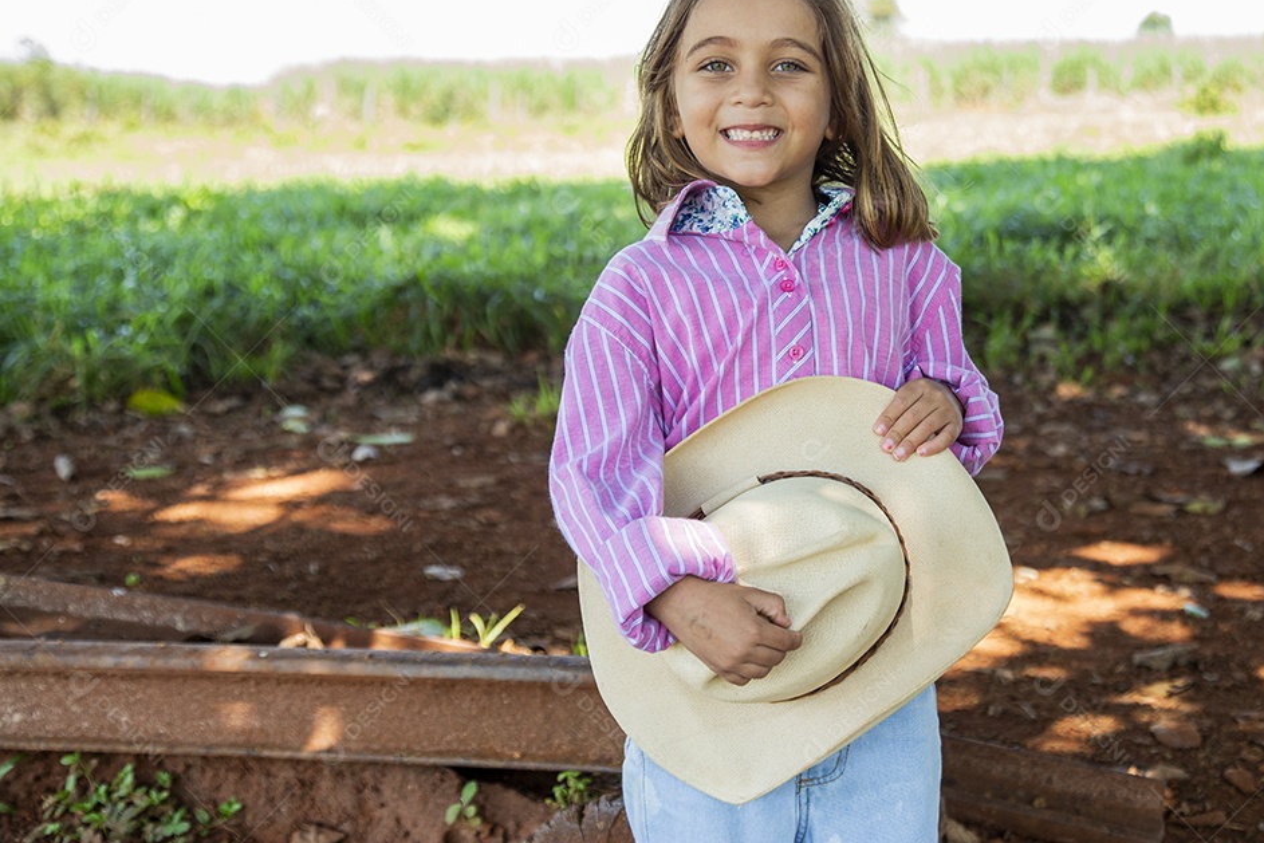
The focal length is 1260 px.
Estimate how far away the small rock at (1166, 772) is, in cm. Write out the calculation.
Opposite edges: (1146, 769), (1189, 778)
True span ≈ 8.6 cm
Span in the image = √((1189 - 1146)² + (778 - 769)²) = 44 px
Depth = focal length · true span / span in the image = 1260 · 8.6 / 44 = 246.3 cm
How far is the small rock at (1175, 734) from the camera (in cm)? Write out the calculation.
Opposite edges: (1150, 732), (1201, 737)
True span ≈ 10.8 cm
Span in the image = √((1201 - 1150)² + (737 - 732)²) = 51 px
Depth = focal length · true span / span in the image = 1260 · 10.8 / 51 = 266.8 cm
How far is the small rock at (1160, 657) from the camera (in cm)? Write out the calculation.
Opposite edges: (1132, 662), (1197, 649)
True span ≈ 15.4 cm
Span in the image = √((1197 - 1132)² + (662 - 649)²) = 66 px
Depth = focal length · true span / span in the image = 1260 · 15.4 / 66 = 294.0 cm
